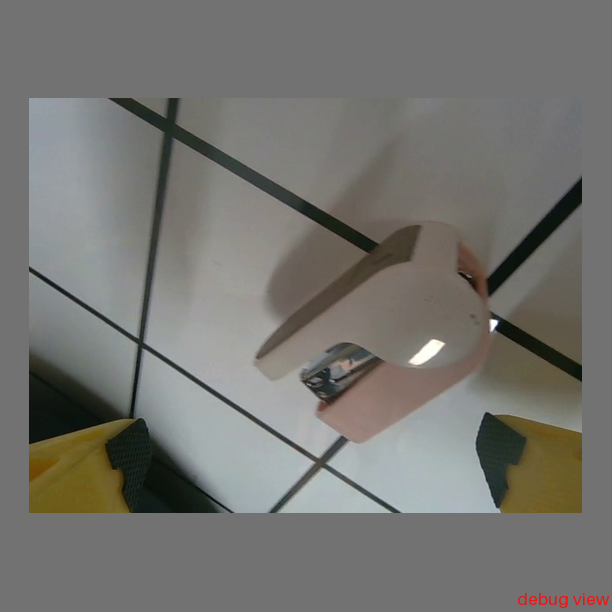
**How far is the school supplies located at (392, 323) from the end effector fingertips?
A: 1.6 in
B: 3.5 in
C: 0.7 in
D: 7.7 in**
A

